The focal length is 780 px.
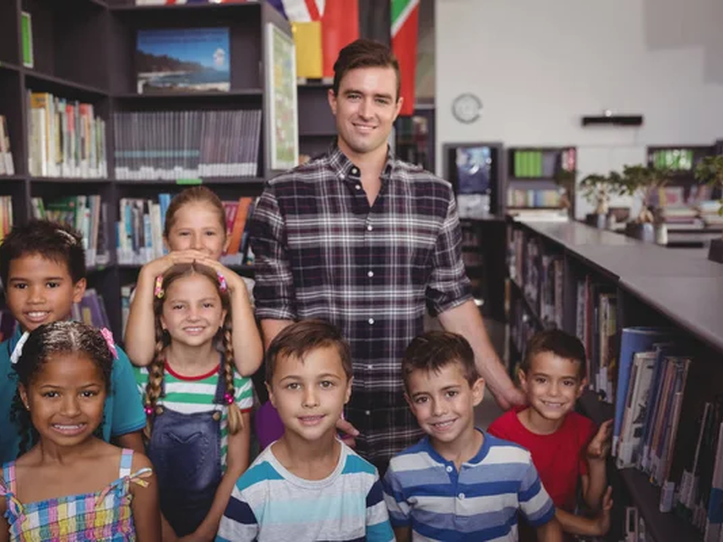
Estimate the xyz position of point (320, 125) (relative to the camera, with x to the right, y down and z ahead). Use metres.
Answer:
(-0.30, -1.09, 5.85)

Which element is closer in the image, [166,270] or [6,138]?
[166,270]

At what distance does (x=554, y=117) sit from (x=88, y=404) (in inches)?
357

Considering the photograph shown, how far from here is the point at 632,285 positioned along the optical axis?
1.68m

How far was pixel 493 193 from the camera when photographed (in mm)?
10023

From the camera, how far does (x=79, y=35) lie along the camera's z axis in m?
4.13

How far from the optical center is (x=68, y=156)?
3.79 m

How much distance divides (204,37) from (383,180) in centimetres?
243

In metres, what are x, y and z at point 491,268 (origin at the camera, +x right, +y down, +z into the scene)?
(1.41, -0.02, 8.44)

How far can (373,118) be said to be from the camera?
79.5 inches

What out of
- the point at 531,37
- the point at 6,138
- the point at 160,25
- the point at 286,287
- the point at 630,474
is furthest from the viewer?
the point at 531,37

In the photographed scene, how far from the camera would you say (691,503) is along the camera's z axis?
147 centimetres

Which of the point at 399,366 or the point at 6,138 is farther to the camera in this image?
the point at 6,138

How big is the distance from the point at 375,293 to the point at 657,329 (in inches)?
29.5

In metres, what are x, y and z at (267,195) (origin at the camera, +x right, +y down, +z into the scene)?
(-0.26, -0.21, 2.19)

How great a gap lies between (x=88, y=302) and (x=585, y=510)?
281 centimetres

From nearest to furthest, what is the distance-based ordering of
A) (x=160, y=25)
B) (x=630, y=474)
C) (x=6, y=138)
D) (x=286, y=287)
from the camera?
(x=630, y=474), (x=286, y=287), (x=6, y=138), (x=160, y=25)

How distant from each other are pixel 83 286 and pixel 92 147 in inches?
82.7

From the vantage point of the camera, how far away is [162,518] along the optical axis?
194cm

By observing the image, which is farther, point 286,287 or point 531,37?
point 531,37

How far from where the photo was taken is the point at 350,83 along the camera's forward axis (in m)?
2.01

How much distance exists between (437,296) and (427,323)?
5940 mm

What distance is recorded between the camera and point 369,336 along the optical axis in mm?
2160
